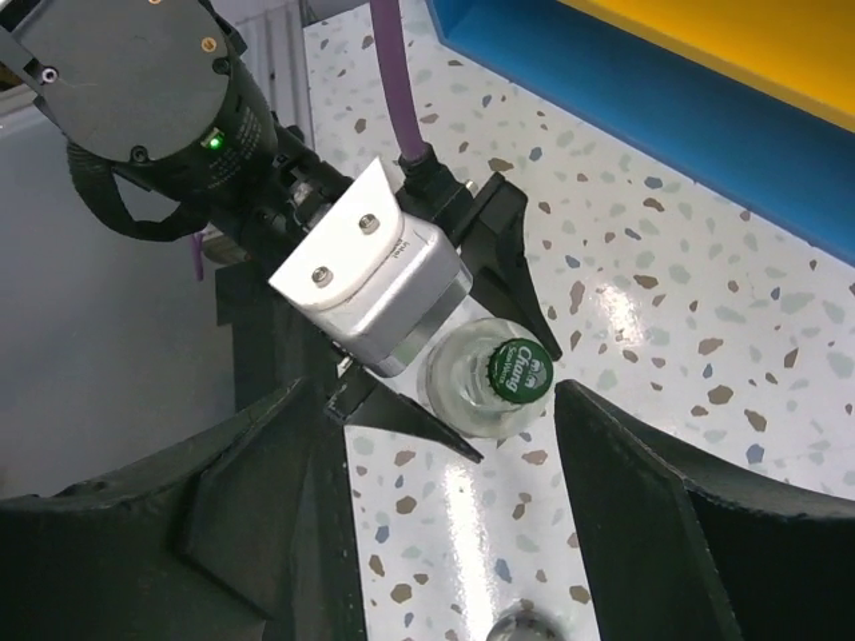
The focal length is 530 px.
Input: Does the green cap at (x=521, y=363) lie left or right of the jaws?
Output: Right
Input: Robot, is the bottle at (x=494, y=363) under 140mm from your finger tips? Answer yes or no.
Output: Yes
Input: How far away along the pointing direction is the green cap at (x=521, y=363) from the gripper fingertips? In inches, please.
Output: Around 1.7in
